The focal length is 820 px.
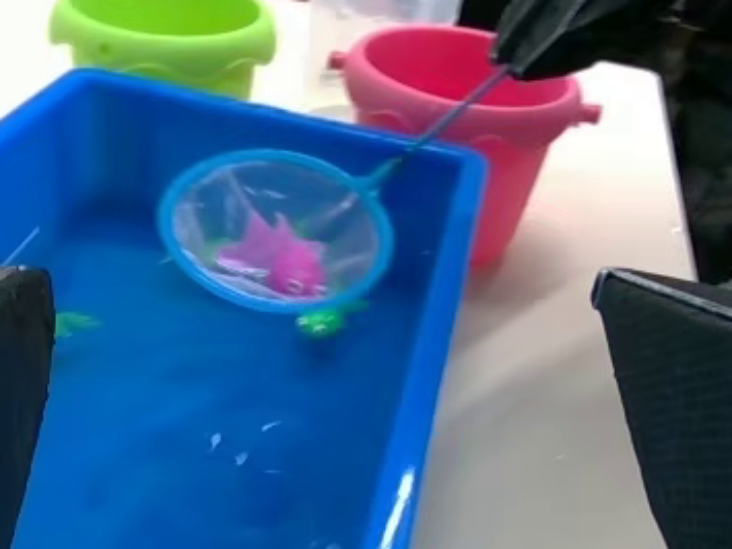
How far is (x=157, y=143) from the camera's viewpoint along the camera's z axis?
1.155 feet

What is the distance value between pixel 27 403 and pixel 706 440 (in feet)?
0.224

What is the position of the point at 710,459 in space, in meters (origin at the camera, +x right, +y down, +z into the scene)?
(0.032, 0.017, 0.078)

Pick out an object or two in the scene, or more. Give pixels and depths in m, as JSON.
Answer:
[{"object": "pink bucket", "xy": [477, 108], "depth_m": 0.315}]

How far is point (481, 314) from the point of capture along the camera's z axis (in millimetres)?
379

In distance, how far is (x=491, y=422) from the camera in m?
0.319

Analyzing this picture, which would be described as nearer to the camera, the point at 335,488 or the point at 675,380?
the point at 675,380

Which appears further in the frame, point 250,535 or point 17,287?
point 250,535

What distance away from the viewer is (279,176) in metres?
0.325

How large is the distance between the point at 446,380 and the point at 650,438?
246 millimetres

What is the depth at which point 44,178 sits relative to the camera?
0.328 metres

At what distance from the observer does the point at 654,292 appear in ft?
0.297

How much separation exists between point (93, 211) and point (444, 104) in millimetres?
165

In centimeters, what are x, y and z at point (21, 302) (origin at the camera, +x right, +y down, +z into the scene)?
(-3.6, 0.3, 8.0)

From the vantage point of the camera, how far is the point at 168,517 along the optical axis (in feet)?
0.787

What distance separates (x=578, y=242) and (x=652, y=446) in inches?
14.55

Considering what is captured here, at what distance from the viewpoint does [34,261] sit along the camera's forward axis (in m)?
0.329
